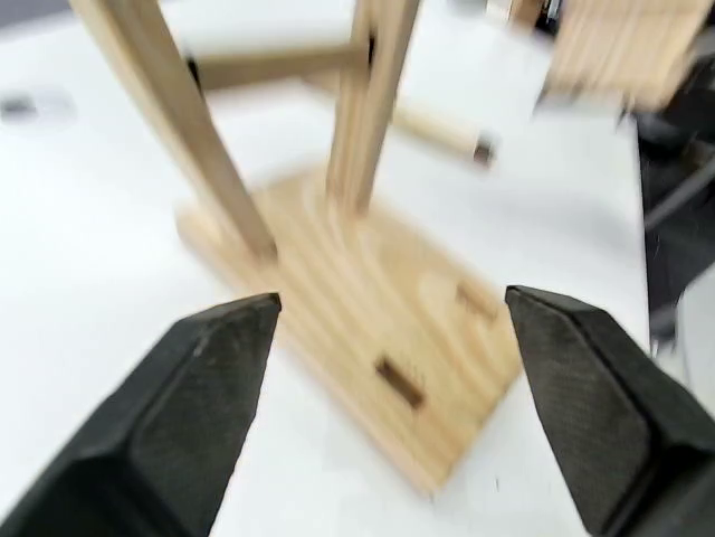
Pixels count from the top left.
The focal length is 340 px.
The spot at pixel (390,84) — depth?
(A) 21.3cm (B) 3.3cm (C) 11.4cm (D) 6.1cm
A
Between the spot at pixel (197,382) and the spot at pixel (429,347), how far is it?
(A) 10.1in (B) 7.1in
B
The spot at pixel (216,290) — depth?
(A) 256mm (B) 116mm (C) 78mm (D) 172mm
A
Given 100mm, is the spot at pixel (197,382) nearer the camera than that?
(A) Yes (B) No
A
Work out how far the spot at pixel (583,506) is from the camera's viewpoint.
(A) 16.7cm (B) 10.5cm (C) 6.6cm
C
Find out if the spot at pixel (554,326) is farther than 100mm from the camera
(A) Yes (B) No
B
